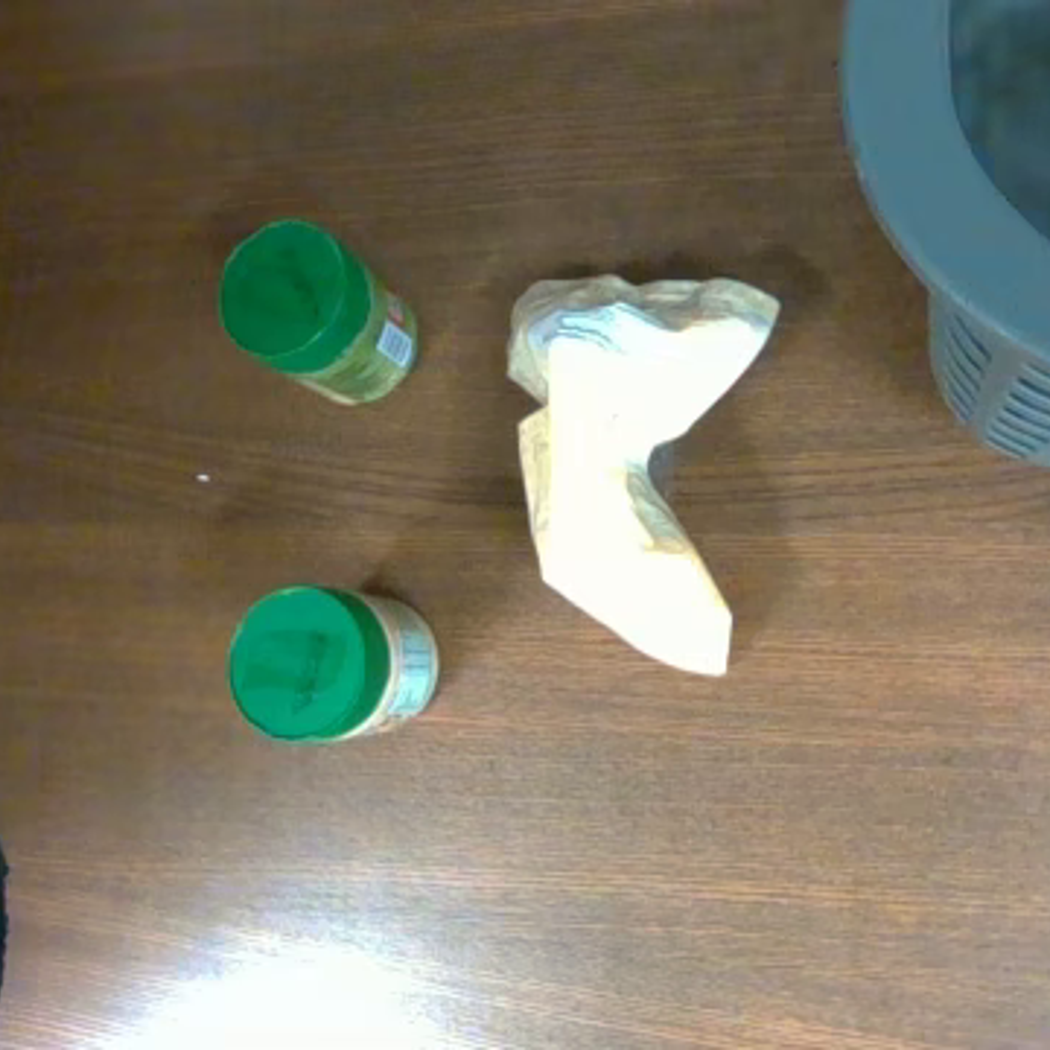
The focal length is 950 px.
What is the depth value of the green-lidded jar @ (316, 316)?
(A) 11 centimetres (B) 22 centimetres (C) 82 centimetres (D) 43 centimetres
D

Is the green-lidded jar @ (316, 316)'s width under 3.8 centimetres?
(A) No (B) Yes
A

how big is the green-lidded jar @ (316, 316) lengthwise
(A) 10 centimetres (B) 5 centimetres
A

